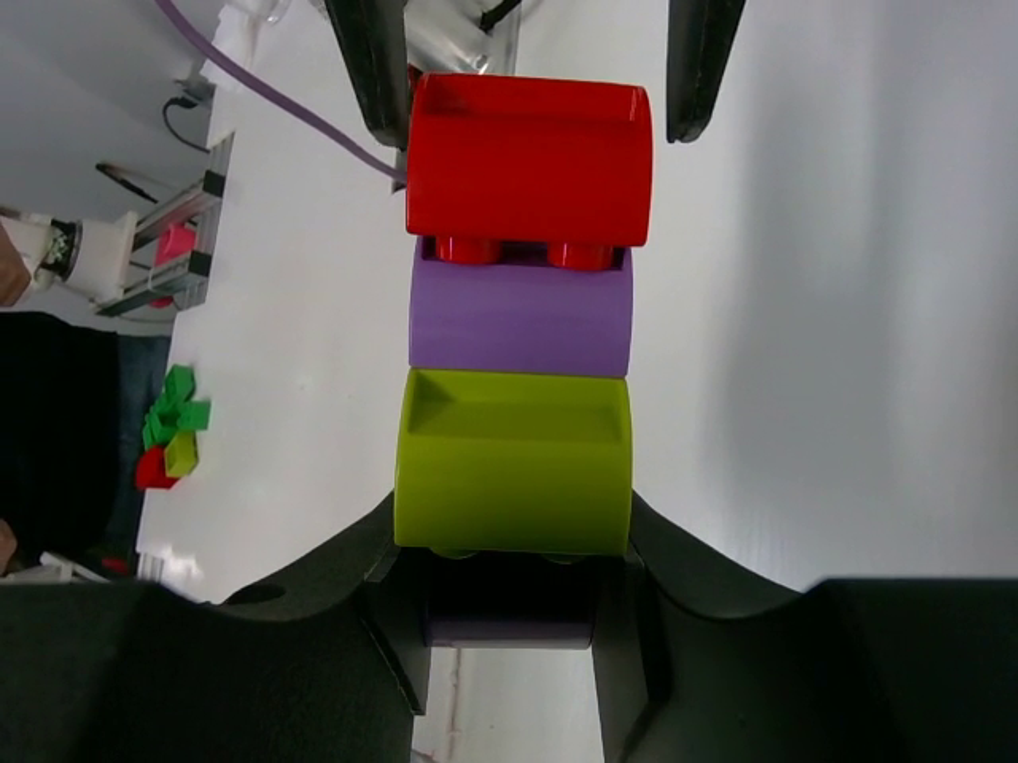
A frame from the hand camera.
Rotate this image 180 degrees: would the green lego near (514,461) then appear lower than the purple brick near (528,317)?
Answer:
no
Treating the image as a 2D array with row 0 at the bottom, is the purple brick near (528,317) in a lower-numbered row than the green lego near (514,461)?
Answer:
no
